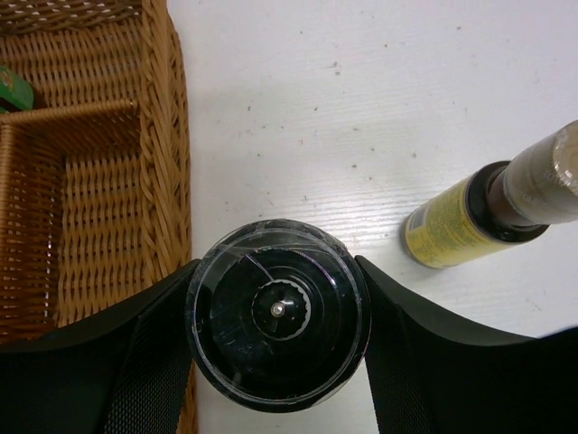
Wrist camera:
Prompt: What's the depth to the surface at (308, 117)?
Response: 27.6 centimeters

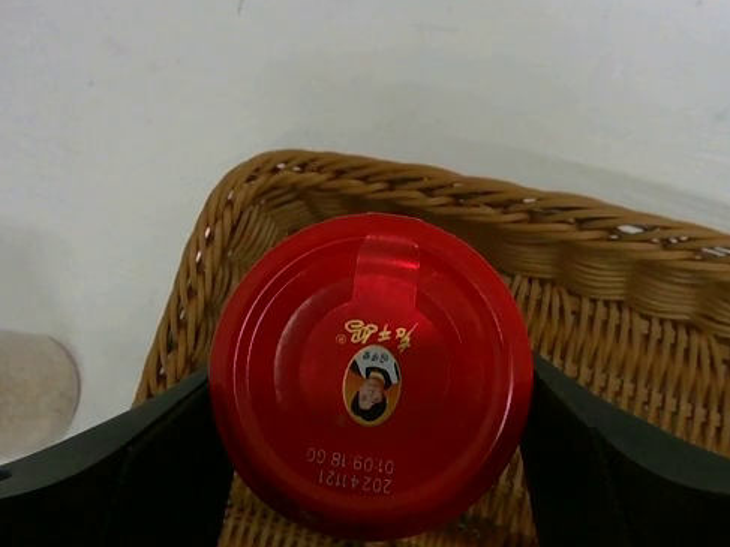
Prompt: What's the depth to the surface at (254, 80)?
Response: 32.2 centimeters

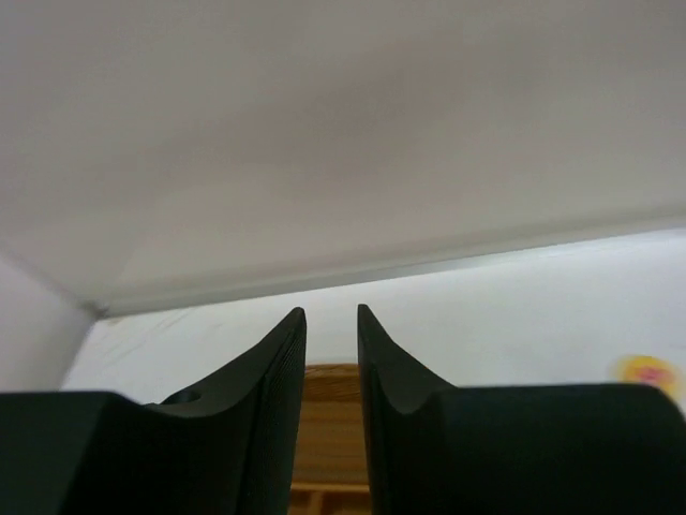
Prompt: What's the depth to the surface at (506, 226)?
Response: 55.9 centimeters

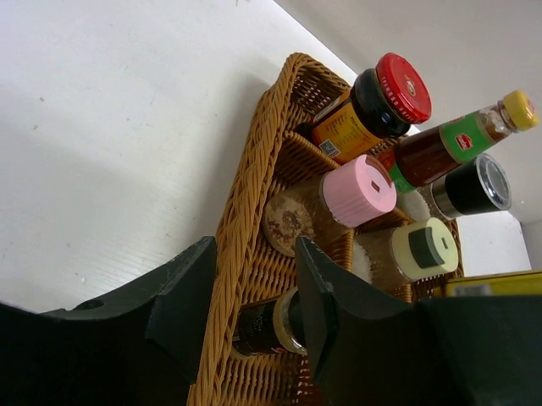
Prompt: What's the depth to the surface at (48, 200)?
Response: 21.7 centimeters

